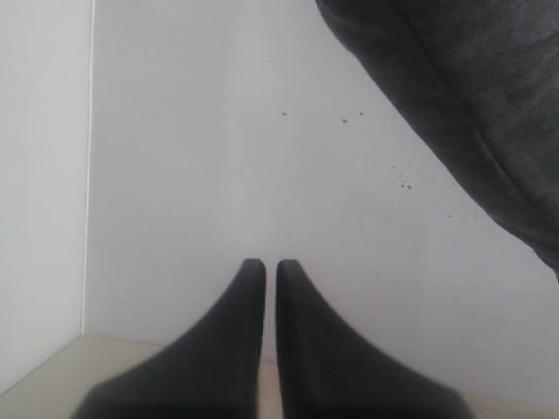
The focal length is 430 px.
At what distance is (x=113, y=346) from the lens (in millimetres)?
768

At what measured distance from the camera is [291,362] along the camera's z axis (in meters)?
0.07

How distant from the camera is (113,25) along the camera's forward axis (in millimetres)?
688

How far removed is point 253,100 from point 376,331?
1.438ft

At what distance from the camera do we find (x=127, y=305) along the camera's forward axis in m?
0.78

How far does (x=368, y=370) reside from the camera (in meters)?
0.06

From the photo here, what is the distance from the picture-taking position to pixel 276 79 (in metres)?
0.67

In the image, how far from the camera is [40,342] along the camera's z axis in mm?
679

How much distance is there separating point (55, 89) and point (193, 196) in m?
0.26

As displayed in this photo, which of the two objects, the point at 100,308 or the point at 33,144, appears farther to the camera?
the point at 100,308

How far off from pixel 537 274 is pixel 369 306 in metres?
0.27

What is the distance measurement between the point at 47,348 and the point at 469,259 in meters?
0.69

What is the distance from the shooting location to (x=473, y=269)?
0.70m

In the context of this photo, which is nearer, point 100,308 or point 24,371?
point 24,371

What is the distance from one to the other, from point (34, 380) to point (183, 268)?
268 millimetres

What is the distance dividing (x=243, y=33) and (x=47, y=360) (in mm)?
607

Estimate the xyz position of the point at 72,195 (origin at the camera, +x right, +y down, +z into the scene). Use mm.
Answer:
(-333, 8, 702)

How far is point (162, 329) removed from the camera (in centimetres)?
78.1

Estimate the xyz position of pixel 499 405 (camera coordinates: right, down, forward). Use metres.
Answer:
(0.363, 0.353, 0.711)

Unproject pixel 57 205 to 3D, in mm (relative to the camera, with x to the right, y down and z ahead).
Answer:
(-341, 24, 670)
